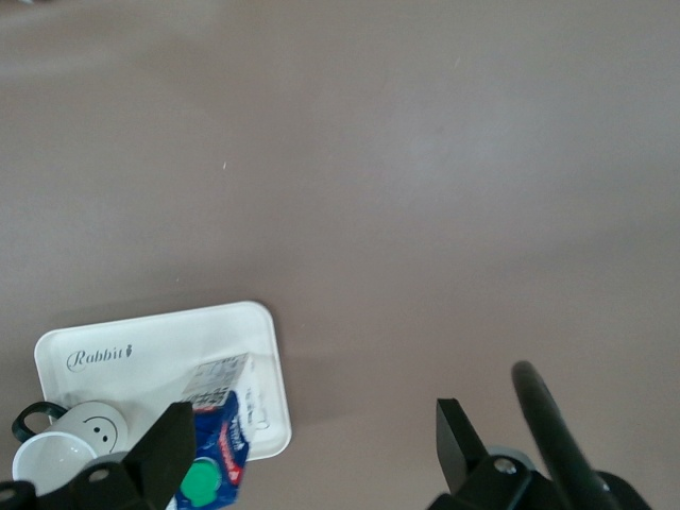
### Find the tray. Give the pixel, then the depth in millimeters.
(138, 351), 539mm

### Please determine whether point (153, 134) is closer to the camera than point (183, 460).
no

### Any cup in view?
yes

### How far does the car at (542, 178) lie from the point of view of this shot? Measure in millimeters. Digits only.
not in this picture

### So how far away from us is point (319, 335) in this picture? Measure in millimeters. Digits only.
557

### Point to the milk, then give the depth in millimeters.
(213, 452), 370mm

